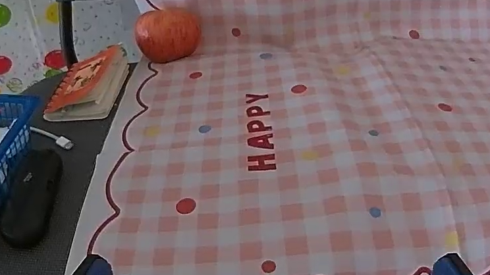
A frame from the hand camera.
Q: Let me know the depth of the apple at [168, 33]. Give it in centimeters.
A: 46 centimeters.
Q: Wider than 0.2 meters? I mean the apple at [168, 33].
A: No.
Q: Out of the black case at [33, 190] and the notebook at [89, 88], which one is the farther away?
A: The notebook.
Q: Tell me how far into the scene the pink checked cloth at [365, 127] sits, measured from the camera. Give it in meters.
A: 0.36 meters.
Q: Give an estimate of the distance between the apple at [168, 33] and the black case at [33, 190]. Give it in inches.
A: 10 inches.
